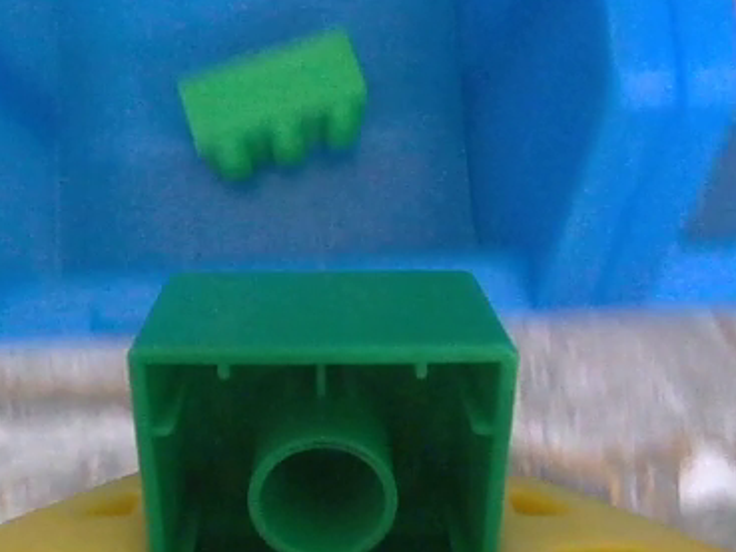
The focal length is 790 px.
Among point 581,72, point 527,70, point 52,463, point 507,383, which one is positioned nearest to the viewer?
point 507,383

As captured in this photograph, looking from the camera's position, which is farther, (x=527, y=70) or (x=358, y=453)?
(x=527, y=70)

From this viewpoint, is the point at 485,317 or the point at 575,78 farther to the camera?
the point at 575,78

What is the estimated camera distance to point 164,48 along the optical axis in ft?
0.770

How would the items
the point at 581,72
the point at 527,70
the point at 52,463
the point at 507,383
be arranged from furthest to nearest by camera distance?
the point at 52,463 → the point at 527,70 → the point at 581,72 → the point at 507,383

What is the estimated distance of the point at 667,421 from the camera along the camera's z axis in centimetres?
23.9

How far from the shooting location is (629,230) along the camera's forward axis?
0.523ft

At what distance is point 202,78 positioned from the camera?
20.3cm

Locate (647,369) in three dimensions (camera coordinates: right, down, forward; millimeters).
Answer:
(82, 27, 240)

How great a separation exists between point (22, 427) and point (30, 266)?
0.174ft

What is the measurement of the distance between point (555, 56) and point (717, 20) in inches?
1.30

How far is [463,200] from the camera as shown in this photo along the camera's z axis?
23.7 cm

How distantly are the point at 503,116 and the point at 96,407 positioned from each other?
14.2cm

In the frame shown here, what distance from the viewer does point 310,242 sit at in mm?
234

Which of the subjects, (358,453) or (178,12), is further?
(178,12)

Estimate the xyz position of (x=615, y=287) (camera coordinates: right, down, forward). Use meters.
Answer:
(0.054, 0.002, 0.178)

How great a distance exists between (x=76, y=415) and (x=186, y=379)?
172 mm

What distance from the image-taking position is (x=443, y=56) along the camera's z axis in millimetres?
239

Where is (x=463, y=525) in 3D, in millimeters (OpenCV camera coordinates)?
(9, 24, 77)

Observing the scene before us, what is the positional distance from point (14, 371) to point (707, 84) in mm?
197

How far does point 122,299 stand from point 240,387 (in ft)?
0.353

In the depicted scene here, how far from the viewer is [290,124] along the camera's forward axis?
0.206m

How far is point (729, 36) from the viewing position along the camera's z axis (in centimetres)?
13.1
